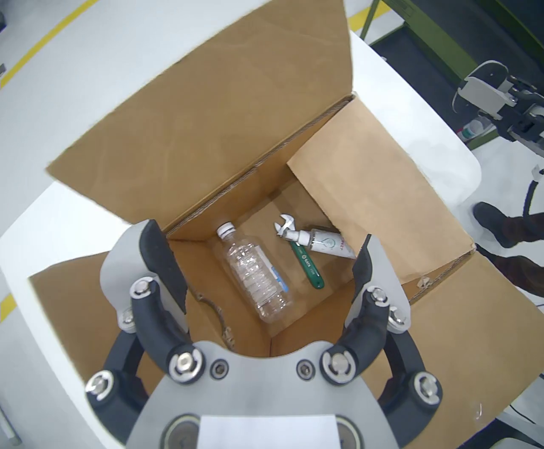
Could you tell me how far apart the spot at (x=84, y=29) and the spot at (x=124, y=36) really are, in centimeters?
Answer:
32.9 centimeters.
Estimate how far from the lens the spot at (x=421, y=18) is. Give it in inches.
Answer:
23.5 inches.
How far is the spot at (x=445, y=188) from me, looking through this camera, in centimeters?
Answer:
38.5 centimeters.
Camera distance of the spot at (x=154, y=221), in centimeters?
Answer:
10.7 centimeters.
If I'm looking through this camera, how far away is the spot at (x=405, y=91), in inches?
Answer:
16.1 inches.
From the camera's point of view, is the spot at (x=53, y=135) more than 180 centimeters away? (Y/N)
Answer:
N.
